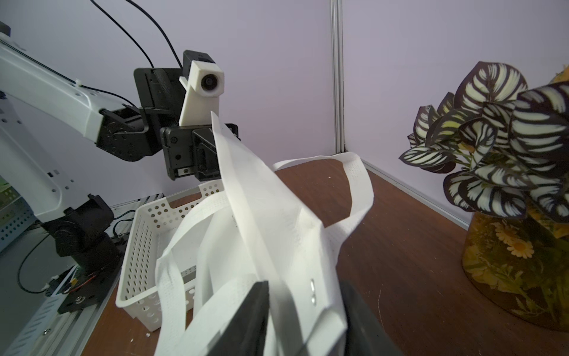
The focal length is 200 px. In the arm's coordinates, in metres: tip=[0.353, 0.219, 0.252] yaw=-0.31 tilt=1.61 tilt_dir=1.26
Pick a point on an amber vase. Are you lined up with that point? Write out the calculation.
Amber vase: pixel (516, 252)
Where the gripper would land, going straight down: (295, 293)
Offset right in the image ≈ 0.263 m
Offset up in the image ≈ 0.133 m
Image right, in the arm's axes = (cos(yaw), sin(yaw)) = (cos(-0.31), sin(-0.31)) = (0.952, -0.305)
Image up, in the arm's axes = (-sin(yaw), cos(yaw)) = (0.305, 0.952)
Move = offset right · image right + offset up · image up = 0.263 · (0.952, -0.305) + 0.133 · (0.305, 0.952) = (0.291, 0.046) m
Goal = tip + move = (0.353, 0.219) + (0.291, 0.046) = (0.644, 0.265) m
Length of the move = √(0.291² + 0.046²) = 0.295 m
Lined up (within 0.02 m)? 0.295 ≥ 0.02, so no
